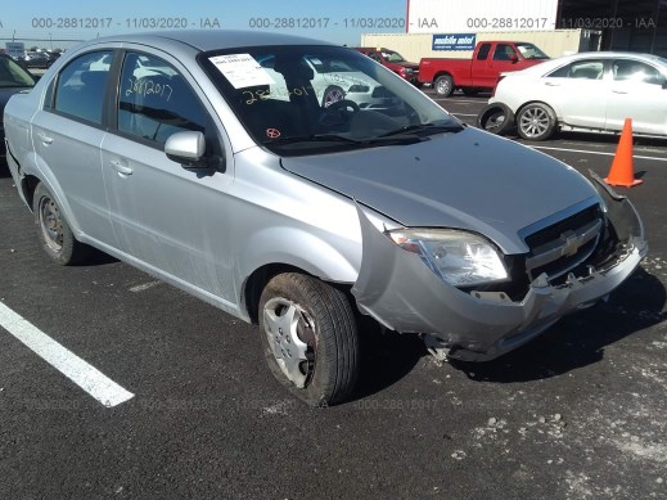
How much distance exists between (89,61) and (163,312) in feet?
5.78

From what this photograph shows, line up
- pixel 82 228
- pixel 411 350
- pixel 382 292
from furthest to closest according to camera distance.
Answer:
pixel 82 228 → pixel 411 350 → pixel 382 292

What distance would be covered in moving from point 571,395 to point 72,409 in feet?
8.09

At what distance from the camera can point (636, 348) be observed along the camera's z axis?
3.44m

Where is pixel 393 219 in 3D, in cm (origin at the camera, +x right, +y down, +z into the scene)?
(25, -13, 248)

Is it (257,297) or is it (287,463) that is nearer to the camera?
(287,463)

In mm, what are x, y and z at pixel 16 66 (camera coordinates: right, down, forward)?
(-4805, -2784, 9318)

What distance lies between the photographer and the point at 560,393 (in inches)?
119

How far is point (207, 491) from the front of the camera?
2.44 meters

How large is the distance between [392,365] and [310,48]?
2025 millimetres

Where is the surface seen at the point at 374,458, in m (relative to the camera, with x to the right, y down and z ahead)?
(0.18, 0.89, 2.61)

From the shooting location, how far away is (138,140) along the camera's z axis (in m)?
3.50

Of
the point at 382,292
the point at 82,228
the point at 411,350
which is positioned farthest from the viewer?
the point at 82,228

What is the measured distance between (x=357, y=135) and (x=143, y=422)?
5.93ft

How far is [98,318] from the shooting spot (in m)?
4.00

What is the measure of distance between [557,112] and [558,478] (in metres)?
9.06

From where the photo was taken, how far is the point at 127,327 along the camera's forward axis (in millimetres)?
3866

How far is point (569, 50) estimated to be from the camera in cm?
2593

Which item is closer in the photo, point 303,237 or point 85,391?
point 303,237

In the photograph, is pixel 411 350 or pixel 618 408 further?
pixel 411 350

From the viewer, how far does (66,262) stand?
15.7ft

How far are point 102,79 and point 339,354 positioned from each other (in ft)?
7.96

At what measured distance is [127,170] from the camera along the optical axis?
3516mm
